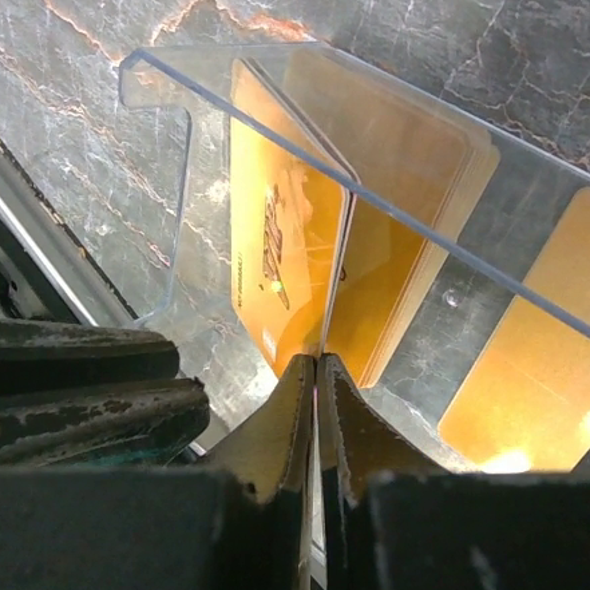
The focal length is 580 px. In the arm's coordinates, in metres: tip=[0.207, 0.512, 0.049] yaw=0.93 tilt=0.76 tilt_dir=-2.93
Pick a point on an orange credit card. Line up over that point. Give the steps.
Orange credit card: pixel (272, 284)
Going straight down, the gripper lands at: (364, 333)
Error right in the picture ~ -0.019 m
Error up in the picture ~ 0.016 m
Picture right, in the arm's axes = (cos(yaw), sin(yaw)) = (cos(0.93), sin(0.93)) = (0.598, 0.802)
Picture up, in the arm's axes = (-sin(yaw), cos(yaw)) = (-0.802, 0.598)
Move = error right * picture right + error up * picture up = -0.019 * (0.598, 0.802) + 0.016 * (-0.802, 0.598) = (-0.024, -0.006) m
Goal = tip + move = (0.207, 0.512) + (-0.024, -0.006) = (0.183, 0.506) m
Length of the move = sqrt((-0.024)**2 + (-0.006)**2) = 0.025 m
Lined up already (within 0.02 m)? 0.025 >= 0.02, so no
